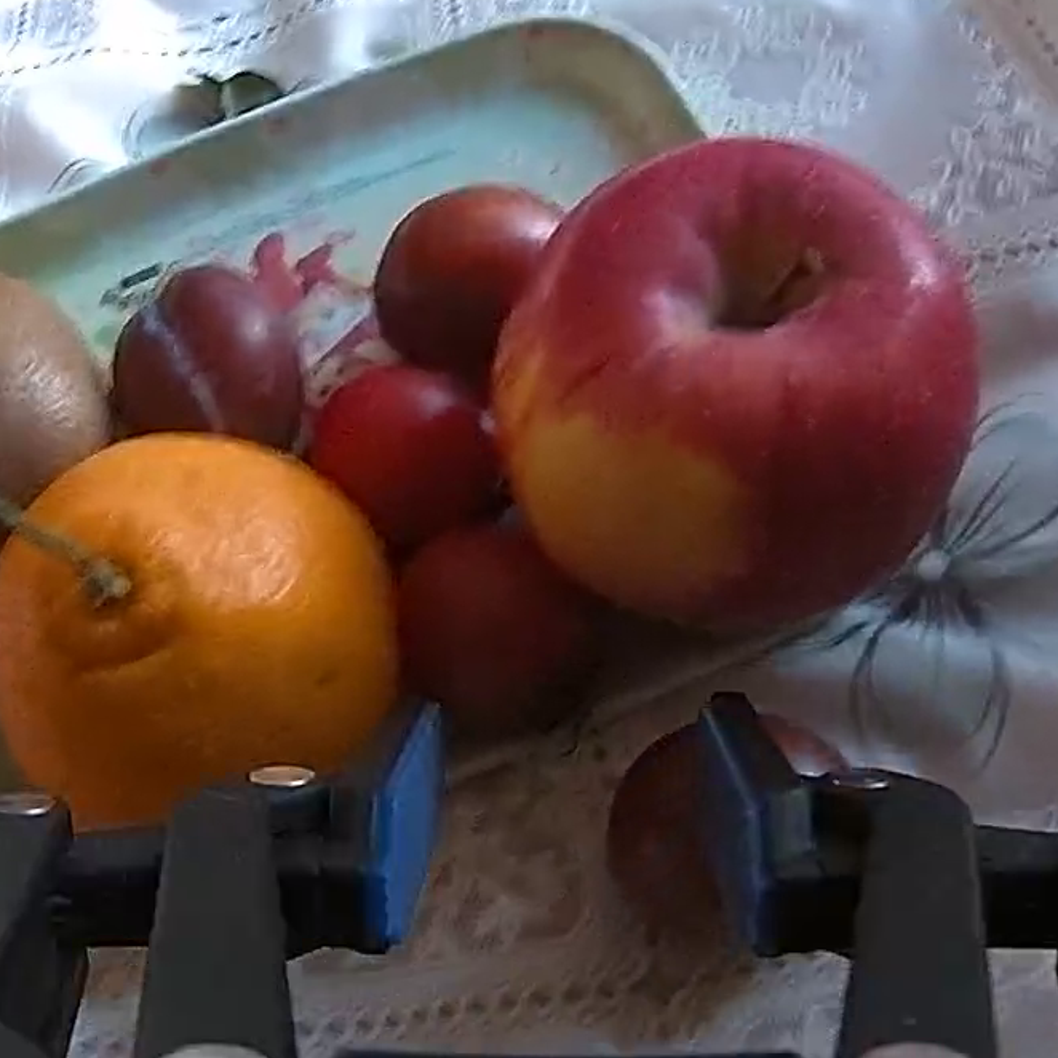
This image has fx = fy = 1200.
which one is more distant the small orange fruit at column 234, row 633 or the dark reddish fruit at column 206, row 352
dark reddish fruit
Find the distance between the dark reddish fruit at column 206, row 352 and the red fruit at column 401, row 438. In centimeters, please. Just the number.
4.1
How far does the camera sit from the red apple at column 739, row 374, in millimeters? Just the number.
159
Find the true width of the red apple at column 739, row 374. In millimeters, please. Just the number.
69
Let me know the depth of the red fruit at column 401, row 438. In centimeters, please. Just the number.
20.0
